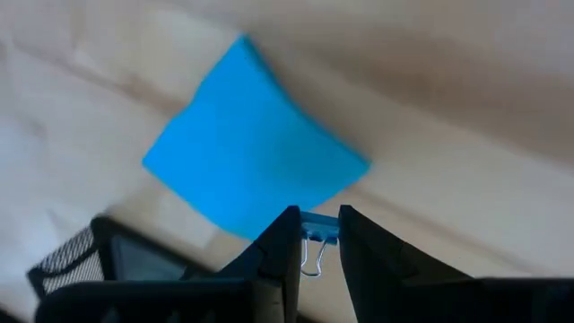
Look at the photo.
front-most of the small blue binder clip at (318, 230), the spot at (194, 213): The small blue binder clip at (318, 230)
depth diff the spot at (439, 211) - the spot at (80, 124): -4.8 centimeters
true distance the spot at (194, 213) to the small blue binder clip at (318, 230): 9.8 centimeters
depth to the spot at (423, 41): 9.0 centimeters
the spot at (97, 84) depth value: 14.6 centimeters
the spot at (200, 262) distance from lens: 19.6 centimeters
